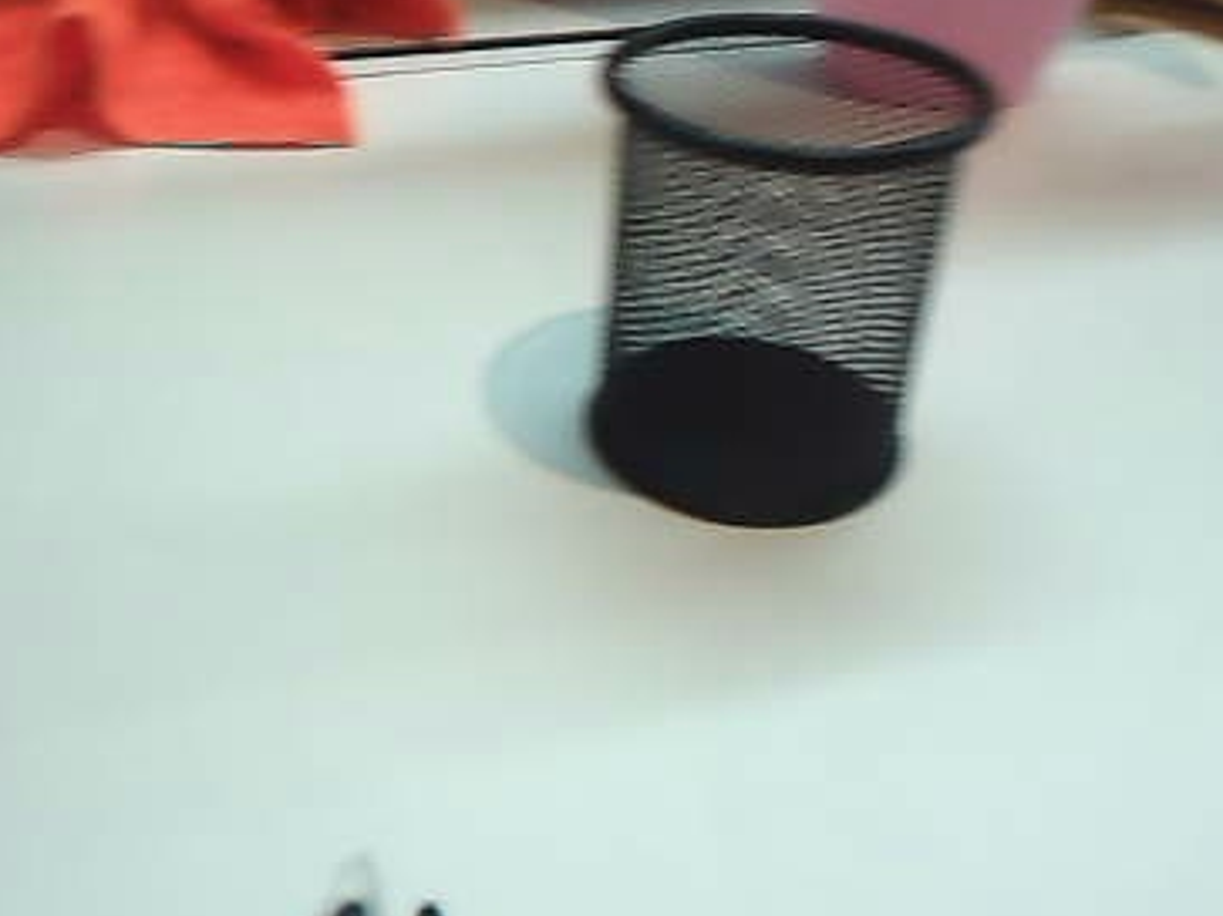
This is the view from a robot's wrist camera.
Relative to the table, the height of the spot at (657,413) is 21 millimeters.
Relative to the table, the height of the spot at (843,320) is 53 millimeters.
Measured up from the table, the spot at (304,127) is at 0 millimeters.
